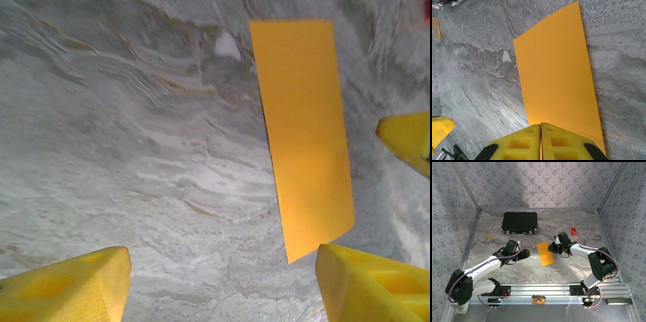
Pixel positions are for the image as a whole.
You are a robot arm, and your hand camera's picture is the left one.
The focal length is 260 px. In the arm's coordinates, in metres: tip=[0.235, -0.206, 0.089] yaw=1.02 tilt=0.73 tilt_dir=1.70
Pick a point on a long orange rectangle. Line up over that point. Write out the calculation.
Long orange rectangle: at (302, 127)
Spot straight below the gripper: (148, 219)
Error right in the image: about 0.136 m
Error up in the image: about 0.062 m
Image right, in the arm's axes = (cos(yaw), sin(yaw)) = (cos(1.02), sin(1.02)) = (0.523, 0.852)
Image up, in the arm's axes = (-sin(yaw), cos(yaw)) = (-0.852, 0.523)
Move = error right * image right + error up * image up = 0.136 * (0.523, 0.852) + 0.062 * (-0.852, 0.523) = (0.018, 0.148) m
Goal = tip + move = (0.235, -0.206) + (0.018, 0.148) = (0.253, -0.058) m
Length of the move = sqrt(0.018^2 + 0.148^2) = 0.149 m
Lined up before moving (within 0.02 m)? 0.149 >= 0.02, so no
